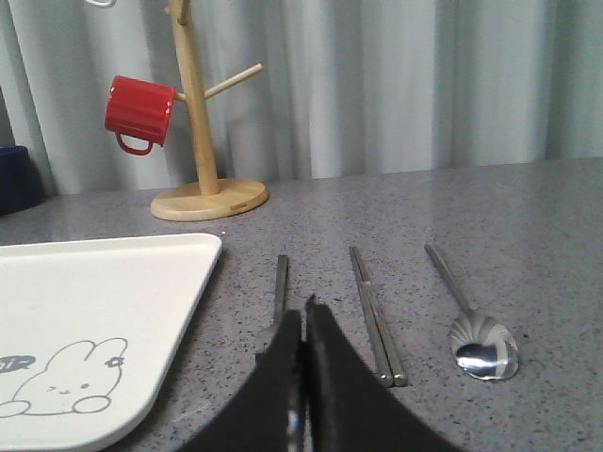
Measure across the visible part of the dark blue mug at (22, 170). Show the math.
Physical size ~ 8.6 cm
Edges: (22, 146), (22, 209)
Size in pixels = 209 - 146 = 63 px
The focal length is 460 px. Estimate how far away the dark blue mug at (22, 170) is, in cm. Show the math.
Depth = focal length * physical size / size in pixels = 460 * 8.6 / 63 = 62.8 cm
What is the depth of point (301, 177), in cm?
68.7
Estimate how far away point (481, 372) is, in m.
0.259
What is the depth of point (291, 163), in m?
0.687
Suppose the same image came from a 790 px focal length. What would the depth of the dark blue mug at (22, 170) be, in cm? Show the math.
Depth = focal length * physical size / size in pixels = 790 * 8.6 / 63 = 107.8 cm
